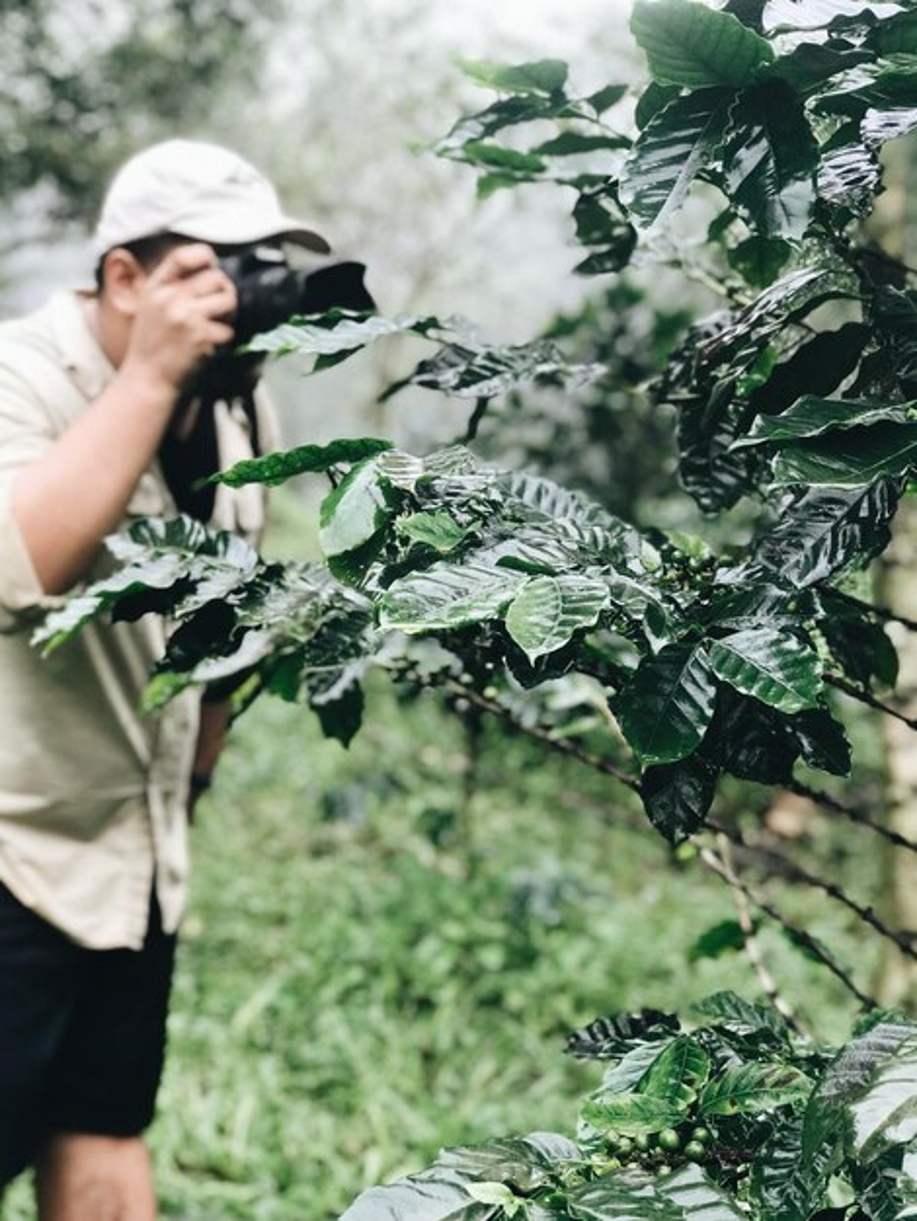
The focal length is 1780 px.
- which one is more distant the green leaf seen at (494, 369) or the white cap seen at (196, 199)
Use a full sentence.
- Of the green leaf seen at (494, 369) and the white cap seen at (196, 199), the more distant from the viewpoint is the white cap.
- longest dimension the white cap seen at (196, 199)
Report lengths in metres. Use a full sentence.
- Judging from the image, the white cap seen at (196, 199) is about 0.227 metres long.
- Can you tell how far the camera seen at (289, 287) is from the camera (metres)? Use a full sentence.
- The camera sees the camera seen at (289, 287) at a depth of 1.655 metres.
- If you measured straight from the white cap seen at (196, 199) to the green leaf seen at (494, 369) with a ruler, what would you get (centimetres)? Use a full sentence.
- The 3D distance between the white cap seen at (196, 199) and the green leaf seen at (494, 369) comes to 49.1 centimetres.
